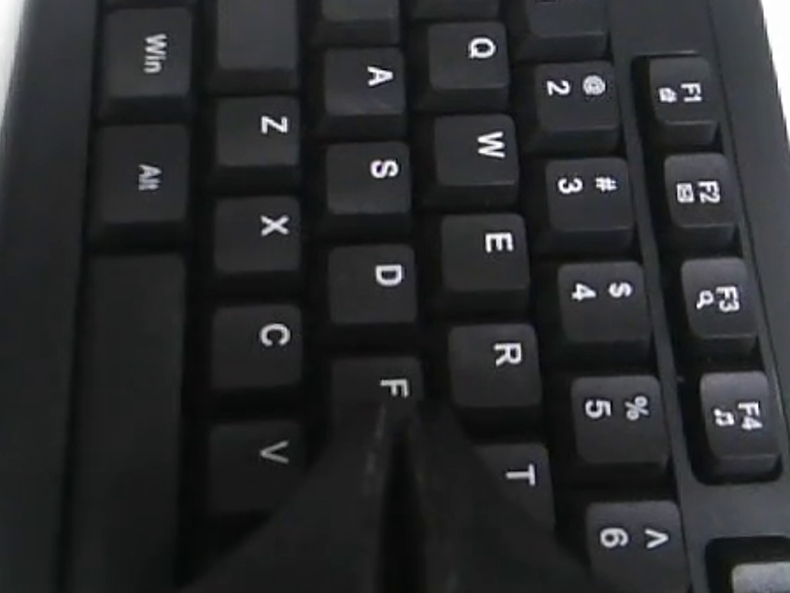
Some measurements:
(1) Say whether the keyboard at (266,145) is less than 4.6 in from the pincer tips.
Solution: yes
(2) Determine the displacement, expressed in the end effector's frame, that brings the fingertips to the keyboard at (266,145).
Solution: 0.9 in to the left; 1.6 in up; 1.9 in forward
